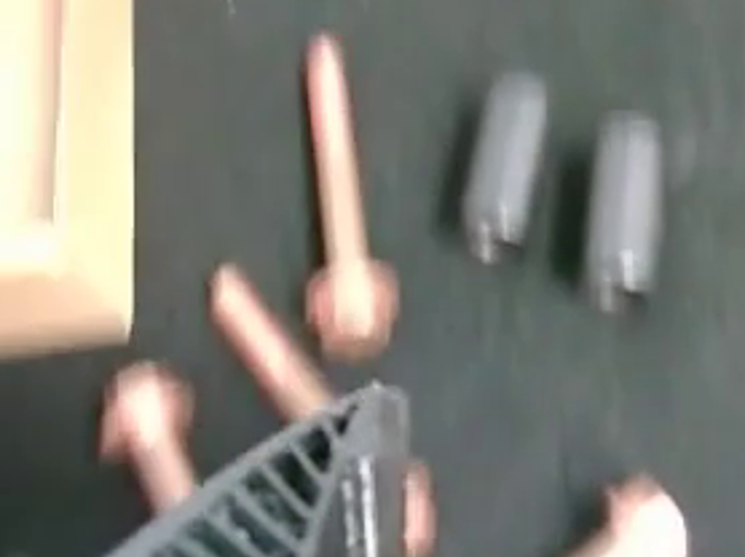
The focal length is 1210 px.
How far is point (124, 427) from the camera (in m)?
0.265
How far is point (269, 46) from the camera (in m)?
0.312
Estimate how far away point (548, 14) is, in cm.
30.4
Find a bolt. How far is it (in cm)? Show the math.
Position in the image: (148, 405)
Opposite edges: (143, 362), (148, 501)
Apparent span = √((148 − 143)² + (501 − 362)²) = 139 px
Physical span ≈ 3.2 cm
Depth = focal length × physical span ÷ apparent span = 1210 × 3.2 ÷ 139 = 27.9 cm
